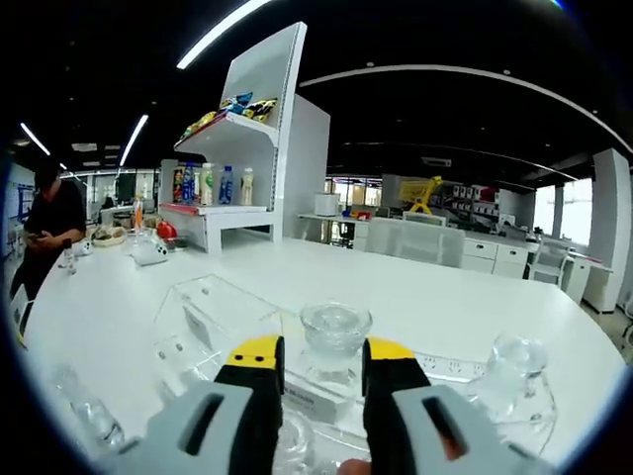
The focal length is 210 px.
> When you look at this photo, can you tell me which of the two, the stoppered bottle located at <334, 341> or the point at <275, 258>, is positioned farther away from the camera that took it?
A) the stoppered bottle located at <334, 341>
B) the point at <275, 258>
B
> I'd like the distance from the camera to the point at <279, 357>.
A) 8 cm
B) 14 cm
A
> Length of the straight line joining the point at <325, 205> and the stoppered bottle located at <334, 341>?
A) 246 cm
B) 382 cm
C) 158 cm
A
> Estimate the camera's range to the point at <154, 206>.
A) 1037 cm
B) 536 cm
B
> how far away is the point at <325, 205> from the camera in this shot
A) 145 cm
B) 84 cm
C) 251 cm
C
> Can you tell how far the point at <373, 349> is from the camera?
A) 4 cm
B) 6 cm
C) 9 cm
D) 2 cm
C
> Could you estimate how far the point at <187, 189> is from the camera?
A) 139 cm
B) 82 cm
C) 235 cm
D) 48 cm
B
